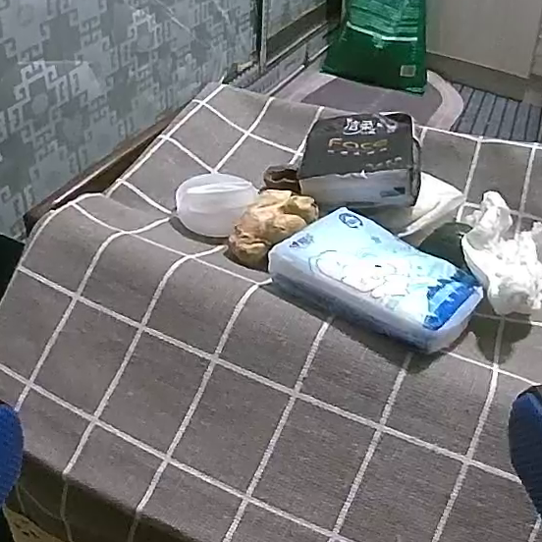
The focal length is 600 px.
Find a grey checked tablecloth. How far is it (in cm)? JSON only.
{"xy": [266, 405], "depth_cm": 20.7}
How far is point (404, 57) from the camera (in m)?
1.422
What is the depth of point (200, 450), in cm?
20.2
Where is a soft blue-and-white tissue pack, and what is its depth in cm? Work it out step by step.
Position in the image: (372, 276)
Opposite edges: (290, 237), (471, 320)
Span in the image = √((471 − 290)² + (320 − 237)²) = 199 px
True span ≈ 7.7 cm
Distance from the camera = focal length × true span / span in the image = 600 × 7.7 / 199 = 23.2 cm
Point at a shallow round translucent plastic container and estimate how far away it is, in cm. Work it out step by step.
Position in the image: (213, 202)
Opposite edges: (188, 231), (229, 175)
Span in the image = √((229 − 188)² + (231 − 175)²) = 69 px
True span ≈ 3.4 cm
Distance from the camera = focal length × true span / span in the image = 600 × 3.4 / 69 = 29.6 cm
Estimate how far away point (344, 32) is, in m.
1.459
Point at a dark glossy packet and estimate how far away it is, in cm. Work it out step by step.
Position in the image: (359, 152)
Opposite edges: (299, 164), (419, 157)
Span in the image = √((419 − 299)² + (164 − 157)²) = 120 px
True span ≈ 5.8 cm
Distance from the camera = focal length × true span / span in the image = 600 × 5.8 / 120 = 29.0 cm
